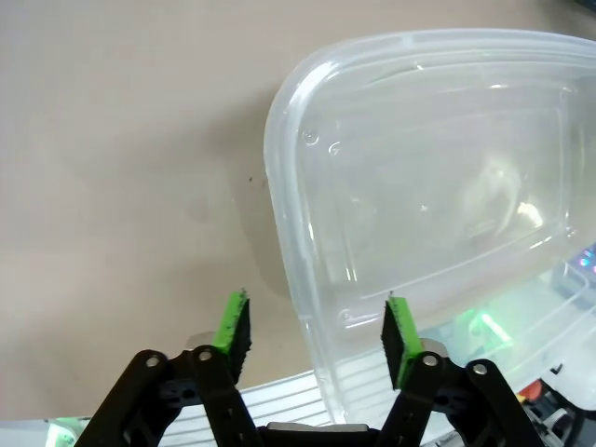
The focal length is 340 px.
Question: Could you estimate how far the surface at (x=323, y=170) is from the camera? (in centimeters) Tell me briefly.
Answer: It's roughly 20.0 centimeters from the lens.

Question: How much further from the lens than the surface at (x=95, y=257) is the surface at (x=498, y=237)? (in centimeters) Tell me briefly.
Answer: by 6.8 centimeters

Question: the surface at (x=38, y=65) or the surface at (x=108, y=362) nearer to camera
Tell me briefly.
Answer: It looks like the surface at (x=38, y=65) is nearer.

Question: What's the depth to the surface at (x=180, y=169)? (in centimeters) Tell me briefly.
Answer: That's 18.4 centimeters.

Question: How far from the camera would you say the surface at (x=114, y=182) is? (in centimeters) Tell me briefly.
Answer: Approximately 17.7 centimeters.

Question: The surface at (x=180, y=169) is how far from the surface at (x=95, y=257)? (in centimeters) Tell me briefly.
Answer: I get 8.0 centimeters.

